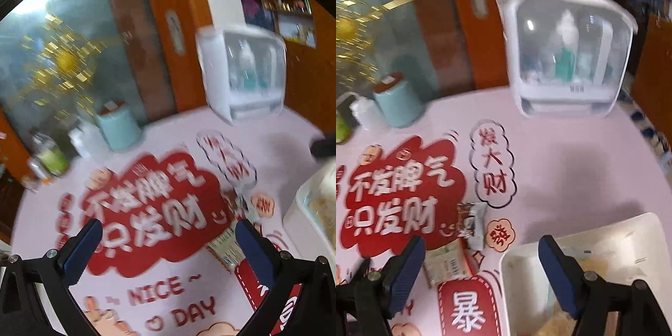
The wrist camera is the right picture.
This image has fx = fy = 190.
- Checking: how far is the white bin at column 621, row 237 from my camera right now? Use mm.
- roughly 275 millimetres
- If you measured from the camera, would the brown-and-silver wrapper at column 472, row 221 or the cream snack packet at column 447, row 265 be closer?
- the cream snack packet
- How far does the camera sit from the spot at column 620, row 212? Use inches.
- roughly 12.2 inches
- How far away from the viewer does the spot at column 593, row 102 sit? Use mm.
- roughly 388 millimetres
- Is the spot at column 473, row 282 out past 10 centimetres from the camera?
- yes
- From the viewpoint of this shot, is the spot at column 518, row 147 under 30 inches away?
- yes
